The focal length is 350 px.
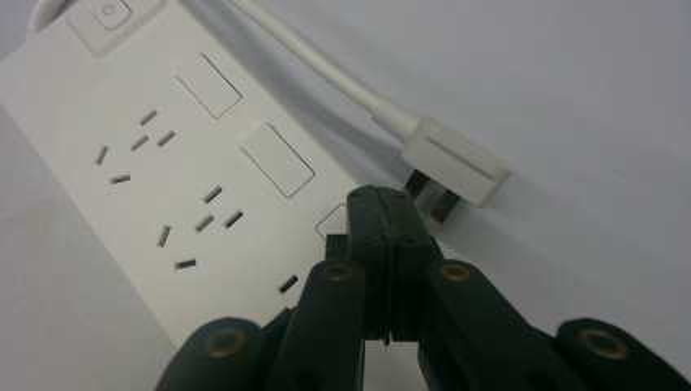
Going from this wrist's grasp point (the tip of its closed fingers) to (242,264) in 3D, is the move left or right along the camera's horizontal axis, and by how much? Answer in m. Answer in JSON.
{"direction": "left", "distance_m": 0.044}

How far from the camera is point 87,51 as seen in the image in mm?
148

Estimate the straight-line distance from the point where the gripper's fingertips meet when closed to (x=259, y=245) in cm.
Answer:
4.1

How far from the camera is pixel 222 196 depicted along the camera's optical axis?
0.421 ft

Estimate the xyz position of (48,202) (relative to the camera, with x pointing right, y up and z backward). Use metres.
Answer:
(-0.136, -0.003, -0.161)

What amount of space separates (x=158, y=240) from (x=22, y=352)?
0.283ft

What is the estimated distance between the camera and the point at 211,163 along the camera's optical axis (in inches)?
5.17

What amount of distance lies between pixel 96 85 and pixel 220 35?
0.061 meters

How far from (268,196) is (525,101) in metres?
0.116

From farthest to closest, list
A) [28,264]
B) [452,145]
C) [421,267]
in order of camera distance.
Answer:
[28,264] > [452,145] > [421,267]

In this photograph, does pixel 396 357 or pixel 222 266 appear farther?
pixel 222 266

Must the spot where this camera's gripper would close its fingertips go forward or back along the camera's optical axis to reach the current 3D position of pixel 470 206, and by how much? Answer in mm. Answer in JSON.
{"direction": "forward", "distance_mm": 33}

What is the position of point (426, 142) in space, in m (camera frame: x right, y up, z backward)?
(0.027, 0.018, -0.116)

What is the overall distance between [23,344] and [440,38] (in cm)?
22.5

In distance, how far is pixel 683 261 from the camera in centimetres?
13.3

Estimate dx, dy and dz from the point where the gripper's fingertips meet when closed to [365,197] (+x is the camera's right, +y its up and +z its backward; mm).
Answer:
(-3, 8, 18)

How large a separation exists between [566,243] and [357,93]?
10.0 centimetres

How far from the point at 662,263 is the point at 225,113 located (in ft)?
0.576

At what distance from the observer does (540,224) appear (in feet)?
0.462

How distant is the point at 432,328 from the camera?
7.1 cm

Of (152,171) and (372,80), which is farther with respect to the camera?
(372,80)

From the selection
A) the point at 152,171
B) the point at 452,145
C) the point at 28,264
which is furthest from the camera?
the point at 28,264

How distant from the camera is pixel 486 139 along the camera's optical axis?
0.151 metres

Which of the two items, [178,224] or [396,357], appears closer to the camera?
[396,357]

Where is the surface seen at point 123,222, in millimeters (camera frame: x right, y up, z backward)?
(-82, -10, -131)

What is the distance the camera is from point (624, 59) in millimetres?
152

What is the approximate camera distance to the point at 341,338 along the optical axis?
56 mm
